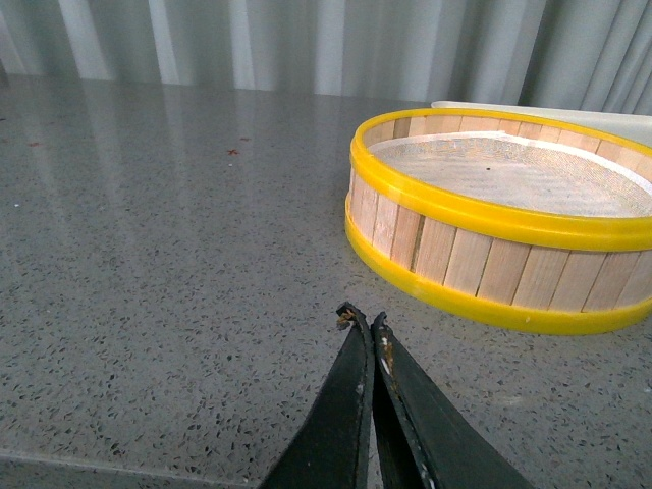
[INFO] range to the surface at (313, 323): 216 millimetres
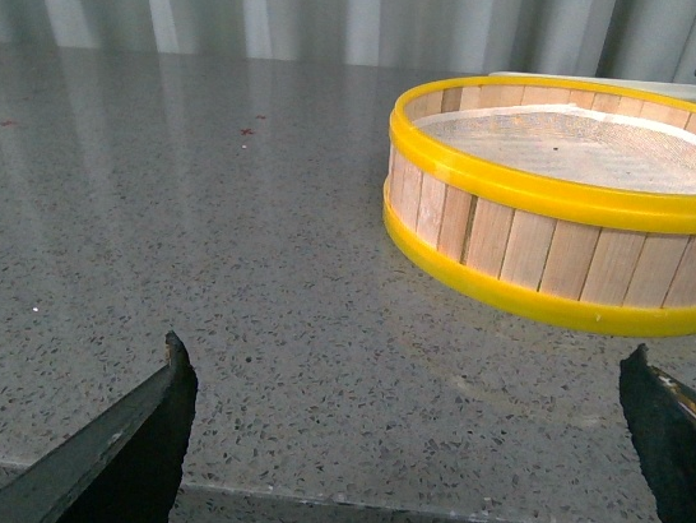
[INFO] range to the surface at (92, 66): 710 millimetres
